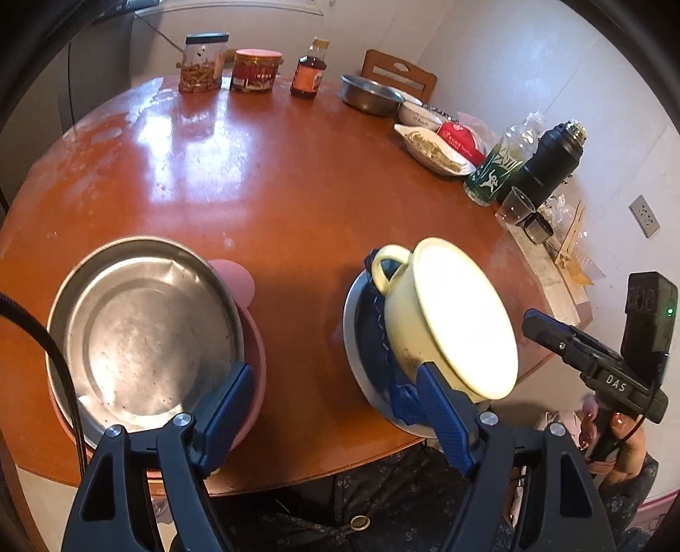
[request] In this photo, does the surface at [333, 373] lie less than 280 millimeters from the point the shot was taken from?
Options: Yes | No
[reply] Yes
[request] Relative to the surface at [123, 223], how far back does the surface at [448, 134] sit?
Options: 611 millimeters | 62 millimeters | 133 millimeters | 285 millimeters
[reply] 285 millimeters
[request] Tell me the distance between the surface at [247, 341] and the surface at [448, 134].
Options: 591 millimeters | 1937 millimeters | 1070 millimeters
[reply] 591 millimeters
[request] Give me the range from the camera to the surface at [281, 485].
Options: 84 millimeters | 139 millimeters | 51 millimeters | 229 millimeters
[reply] 139 millimeters
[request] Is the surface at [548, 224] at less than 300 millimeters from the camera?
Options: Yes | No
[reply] No
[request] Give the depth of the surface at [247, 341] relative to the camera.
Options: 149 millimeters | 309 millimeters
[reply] 149 millimeters
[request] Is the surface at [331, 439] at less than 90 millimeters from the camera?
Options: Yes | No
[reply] No
